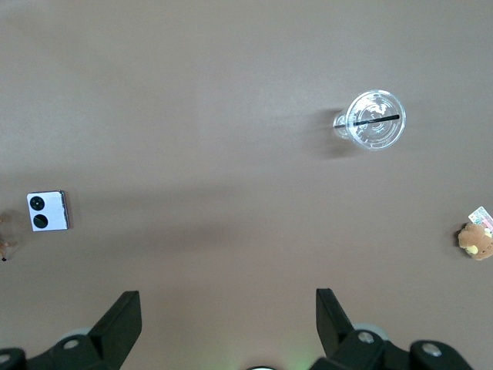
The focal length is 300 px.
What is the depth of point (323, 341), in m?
0.13
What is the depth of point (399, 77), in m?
0.60
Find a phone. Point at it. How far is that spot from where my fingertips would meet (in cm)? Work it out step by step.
Where the fingertips would meet: at (228, 294), depth: about 16.4 cm
Phone: at (48, 210), depth: about 63.5 cm
Forward = object depth - fingertip depth = 63.5 - 16.4 = 47.1 cm
Right of the fingertips: about -41.8 cm
Down from the fingertips: about -0.7 cm
Distance = sqrt(forward^2 + right^2 + down^2) = sqrt(47.1^2 + (-41.8)^2 + (-0.7)^2) = 63.0 cm
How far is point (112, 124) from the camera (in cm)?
62.4
